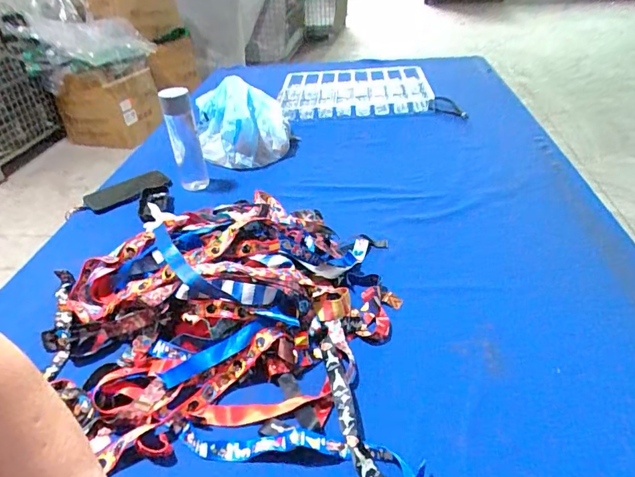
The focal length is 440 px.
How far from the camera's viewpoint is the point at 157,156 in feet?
3.152

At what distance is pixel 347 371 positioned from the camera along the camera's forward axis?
503mm

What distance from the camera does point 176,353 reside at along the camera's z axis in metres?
0.515

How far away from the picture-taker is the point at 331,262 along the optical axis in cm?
64.5

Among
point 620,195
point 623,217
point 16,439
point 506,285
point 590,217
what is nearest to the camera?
point 16,439

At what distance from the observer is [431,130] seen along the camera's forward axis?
3.633 feet

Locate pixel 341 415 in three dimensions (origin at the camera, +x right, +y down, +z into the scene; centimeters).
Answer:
(2.5, 18.9, 46.6)

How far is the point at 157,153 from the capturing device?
0.954 m

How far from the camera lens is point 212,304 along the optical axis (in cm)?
52.6

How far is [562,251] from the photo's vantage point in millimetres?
680

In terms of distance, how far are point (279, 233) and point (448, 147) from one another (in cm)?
59.7

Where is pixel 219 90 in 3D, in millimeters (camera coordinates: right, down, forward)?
(-241, -363, 1071)

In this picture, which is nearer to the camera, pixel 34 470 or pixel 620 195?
pixel 34 470

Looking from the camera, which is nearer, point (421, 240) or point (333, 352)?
point (333, 352)

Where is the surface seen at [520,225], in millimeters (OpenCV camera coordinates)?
(356, -23, 766)

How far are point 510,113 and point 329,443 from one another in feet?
3.420

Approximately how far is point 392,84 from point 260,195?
2.585 feet

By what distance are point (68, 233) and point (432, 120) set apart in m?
0.918

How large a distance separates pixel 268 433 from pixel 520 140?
0.891m

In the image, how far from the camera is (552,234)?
2.382ft

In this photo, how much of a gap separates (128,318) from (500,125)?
0.982 metres

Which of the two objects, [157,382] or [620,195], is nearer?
[157,382]

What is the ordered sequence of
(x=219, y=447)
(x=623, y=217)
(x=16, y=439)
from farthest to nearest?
(x=623, y=217)
(x=219, y=447)
(x=16, y=439)
